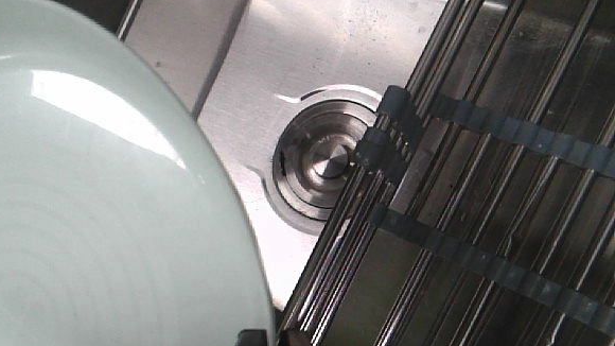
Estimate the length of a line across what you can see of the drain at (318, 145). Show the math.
True size ~ 12.1 cm
Edges: (285, 219), (339, 100)
Size in pixels = sqrt((339 - 285)**2 + (219 - 100)**2) = 131 px
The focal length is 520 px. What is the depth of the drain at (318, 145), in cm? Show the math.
Depth = focal length * true size / size in pixels = 520 * 12.1 / 131 = 48.0 cm
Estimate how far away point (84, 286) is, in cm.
14.2
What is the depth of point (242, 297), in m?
0.127
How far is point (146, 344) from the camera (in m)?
0.137
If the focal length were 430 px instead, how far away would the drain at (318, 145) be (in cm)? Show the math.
Depth = focal length * true size / size in pixels = 430 * 12.1 / 131 = 39.7 cm
